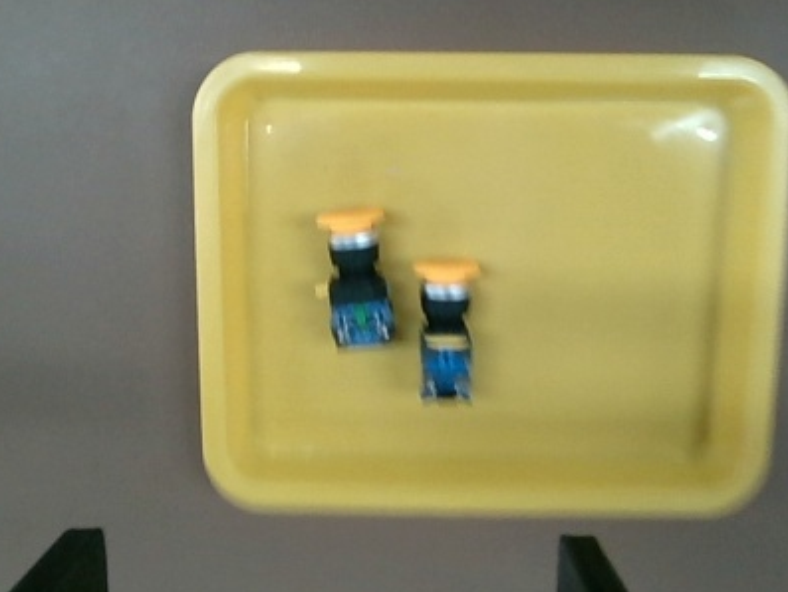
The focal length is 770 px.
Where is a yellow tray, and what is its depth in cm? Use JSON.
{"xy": [616, 187], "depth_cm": 45.4}
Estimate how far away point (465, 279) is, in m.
0.44
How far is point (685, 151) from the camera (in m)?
0.45
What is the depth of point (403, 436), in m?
0.48
